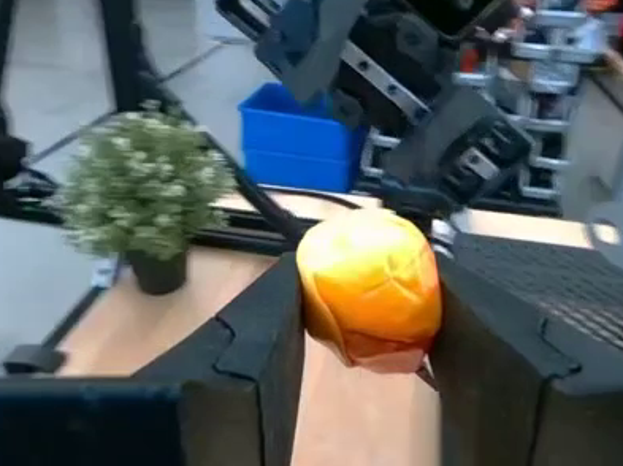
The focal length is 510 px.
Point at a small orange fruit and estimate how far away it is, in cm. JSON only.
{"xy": [371, 278], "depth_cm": 8.6}
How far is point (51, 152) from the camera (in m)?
2.907
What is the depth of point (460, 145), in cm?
26.6
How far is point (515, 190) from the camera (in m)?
2.256
